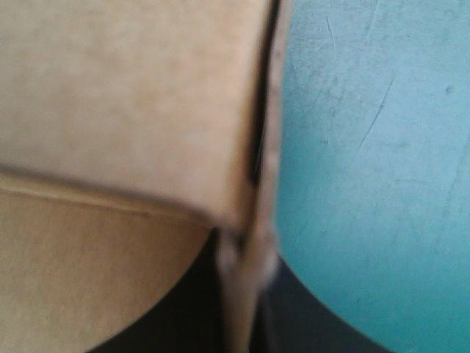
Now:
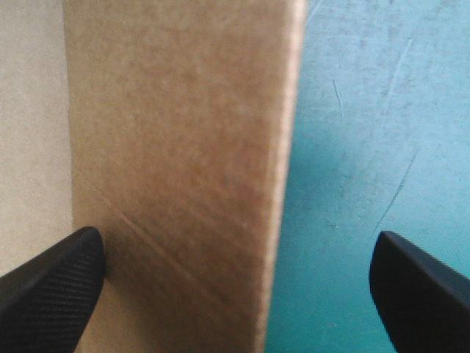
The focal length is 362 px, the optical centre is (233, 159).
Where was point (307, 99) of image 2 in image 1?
[305, 33]
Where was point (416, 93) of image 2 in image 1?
[392, 28]
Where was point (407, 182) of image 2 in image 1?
[387, 102]
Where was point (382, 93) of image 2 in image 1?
[365, 28]
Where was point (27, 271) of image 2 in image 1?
on the gripper
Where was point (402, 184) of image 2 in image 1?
[382, 105]
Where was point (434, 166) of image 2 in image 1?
[408, 89]
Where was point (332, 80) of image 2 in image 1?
[325, 17]
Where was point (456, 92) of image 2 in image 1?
[424, 27]
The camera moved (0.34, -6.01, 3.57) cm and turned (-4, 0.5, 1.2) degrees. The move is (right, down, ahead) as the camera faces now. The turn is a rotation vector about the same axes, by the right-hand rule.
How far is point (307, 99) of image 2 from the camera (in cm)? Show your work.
Same point in image 1: (305, 33)
Lens distortion: small
Corrected for the turn = (305, 33) rotated by (4, -0.5, -1.2) degrees = (301, 3)
Disparity in y = 3 - 99 = -96 px
Pixels from centre = 3 - 159 = -156 px
Depth = (focal length × move down - pixels from centre × move ahead) / disparity = (362 × (-6.01) - (-156) × 3.57) / (-96) = (-2175.62 - (-556.92)) / (-96) = -1618.7 / (-96) = 16.9 cm
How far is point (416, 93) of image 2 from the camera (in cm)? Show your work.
Same point in image 1: (392, 28)
Lens distortion: small
Corrected for the turn = (392, 28) rotated by (4, -0.5, -1.2) degrees = (390, -4)
Disparity in y = -4 - 93 = -97 px
Pixels from centre = -4 - 159 = -163 px
Depth = (focal length × move down - pixels from centre × move ahead) / disparity = (362 × (-6.01) - (-163) × 3.57) / (-97) = (-2175.62 - (-581.91)) / (-97) = -1593.71 / (-97) = 16.4 cm
